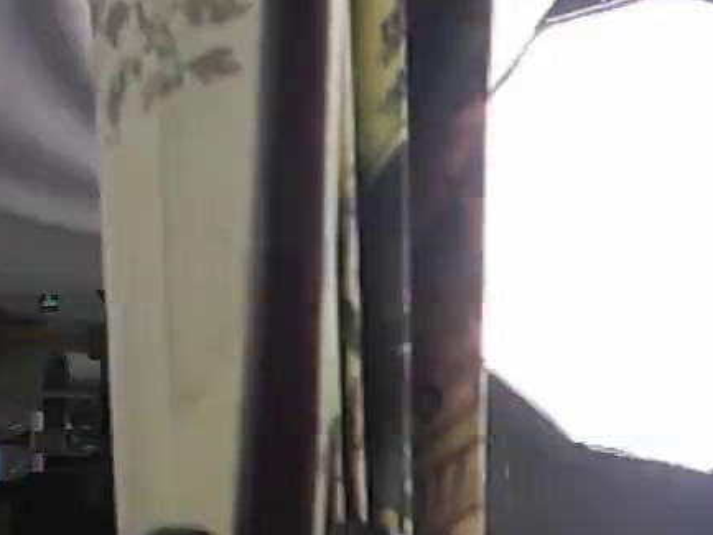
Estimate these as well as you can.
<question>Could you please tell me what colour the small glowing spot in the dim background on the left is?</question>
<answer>Green</answer>
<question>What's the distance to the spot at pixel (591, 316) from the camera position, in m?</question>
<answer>2.71m.</answer>
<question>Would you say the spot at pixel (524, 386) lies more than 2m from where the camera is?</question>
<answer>Yep.</answer>
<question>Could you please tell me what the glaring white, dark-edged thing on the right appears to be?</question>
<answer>A bright light</answer>
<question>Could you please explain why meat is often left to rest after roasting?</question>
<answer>Resting helps the meat keep more of its juices when it is sliced.</answer>
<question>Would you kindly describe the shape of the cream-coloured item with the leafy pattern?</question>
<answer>It looks tall, narrow and roughly rectangular.</answer>
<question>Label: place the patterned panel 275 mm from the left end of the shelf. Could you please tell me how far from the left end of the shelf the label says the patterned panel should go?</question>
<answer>The label says it should go 275 mm from the left end of the shelf.</answer>
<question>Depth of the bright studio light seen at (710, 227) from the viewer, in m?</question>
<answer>2.72m.</answer>
